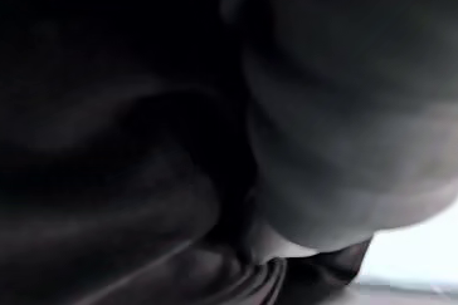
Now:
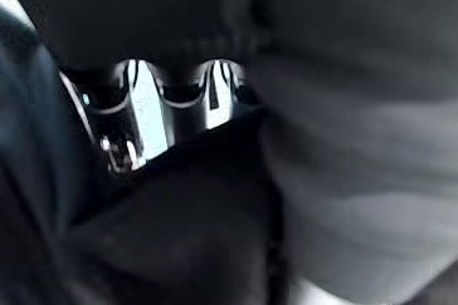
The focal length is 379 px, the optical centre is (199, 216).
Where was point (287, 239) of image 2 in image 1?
on the gripper
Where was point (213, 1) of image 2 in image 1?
on the gripper
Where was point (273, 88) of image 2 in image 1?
on the gripper
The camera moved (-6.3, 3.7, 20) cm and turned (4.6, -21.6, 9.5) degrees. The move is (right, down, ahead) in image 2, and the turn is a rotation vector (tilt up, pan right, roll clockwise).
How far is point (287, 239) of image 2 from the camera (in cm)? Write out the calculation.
Match in image 1: it moves with the camera, so can't triangulate
Estimated depth ≈ 8.2 cm
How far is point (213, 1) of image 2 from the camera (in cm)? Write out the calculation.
Match in image 1: it moves with the camera, so can't triangulate
Estimated depth ≈ 6.5 cm
